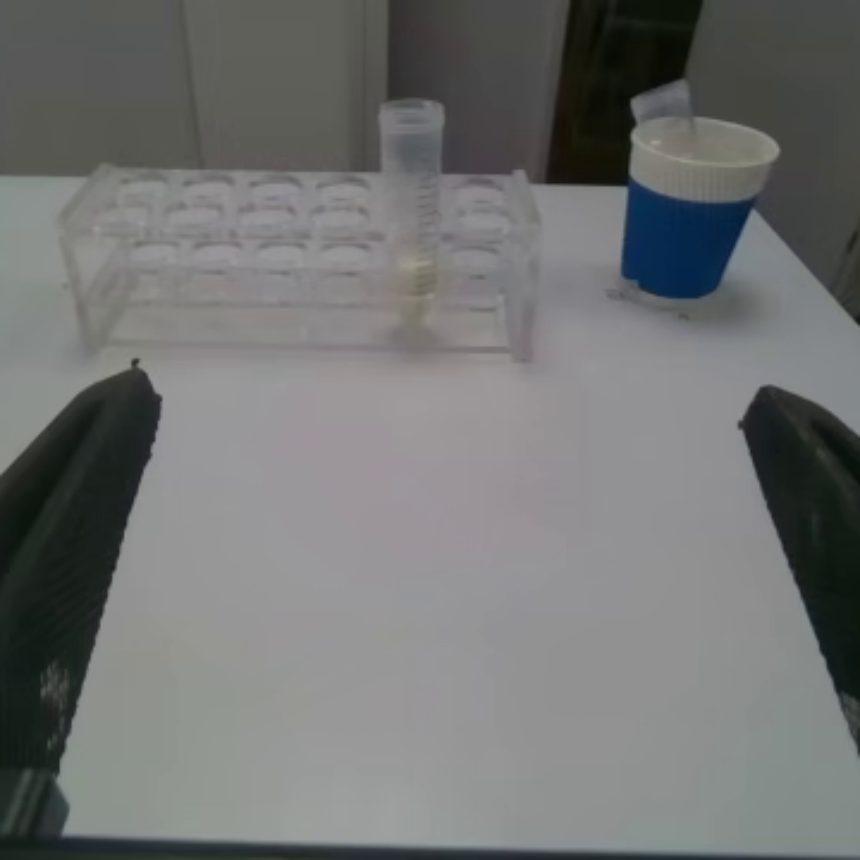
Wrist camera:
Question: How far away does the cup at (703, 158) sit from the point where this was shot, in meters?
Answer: Close to 0.432 meters.

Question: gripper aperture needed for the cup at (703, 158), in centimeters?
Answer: Probably around 6.3 centimeters.

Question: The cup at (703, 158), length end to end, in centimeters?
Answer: Estimated 9.8 centimeters.

